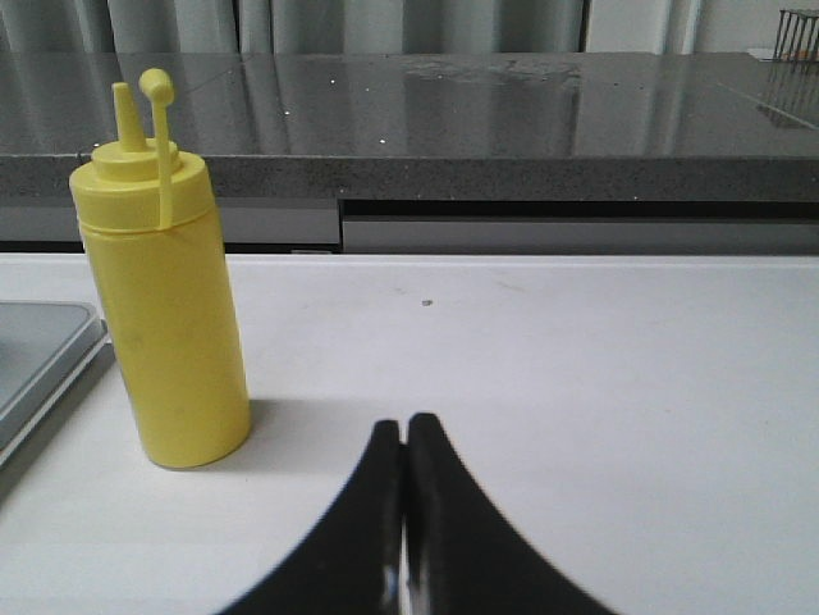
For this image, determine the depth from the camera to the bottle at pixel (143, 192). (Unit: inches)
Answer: 10.9 inches.
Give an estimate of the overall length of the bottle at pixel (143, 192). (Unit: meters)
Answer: 0.198 meters.
